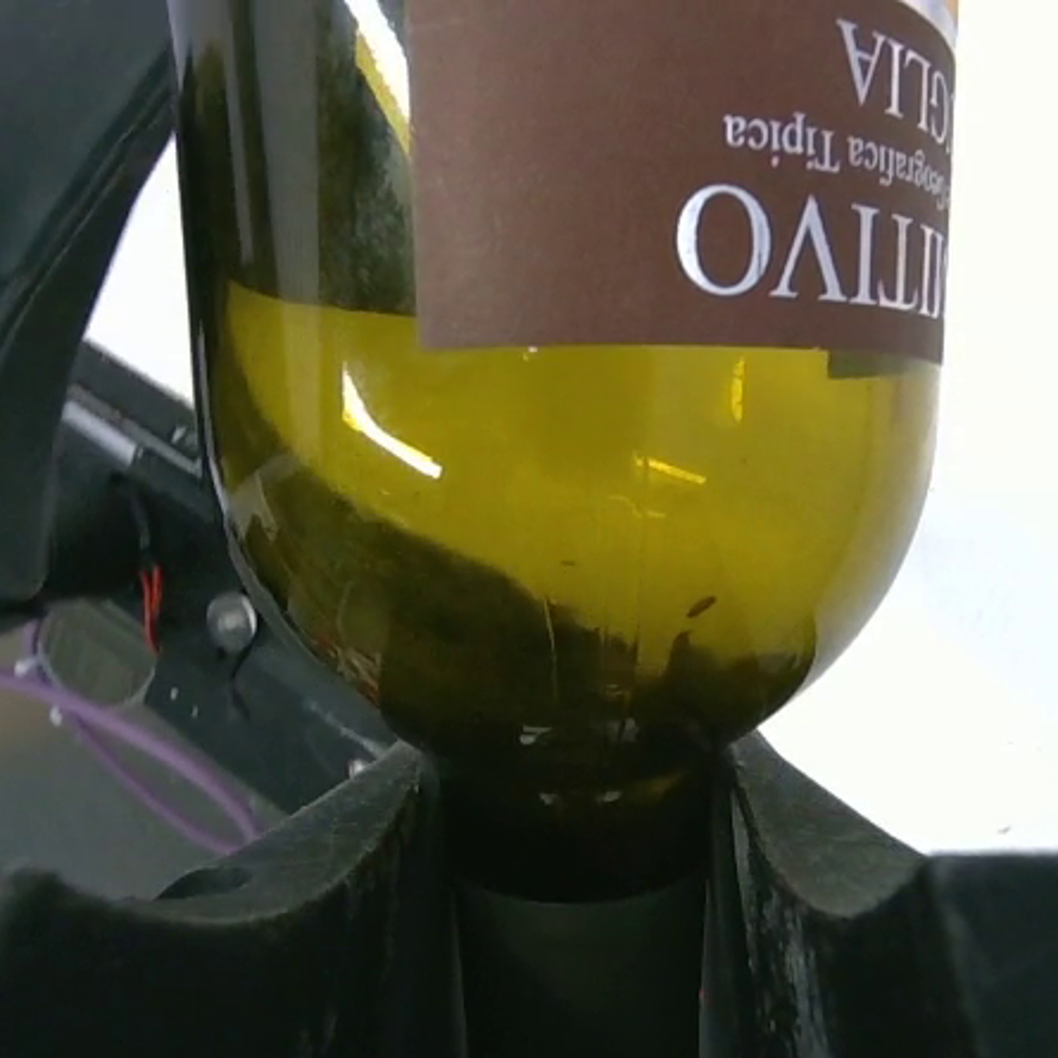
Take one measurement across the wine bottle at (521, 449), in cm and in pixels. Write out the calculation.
Real span ≈ 7.8 cm
Opposite edges: (212, 449), (933, 449)
Span in pixels = 933 - 212 = 721 px
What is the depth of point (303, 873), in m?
0.076
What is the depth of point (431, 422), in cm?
8.1
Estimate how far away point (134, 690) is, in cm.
50.6
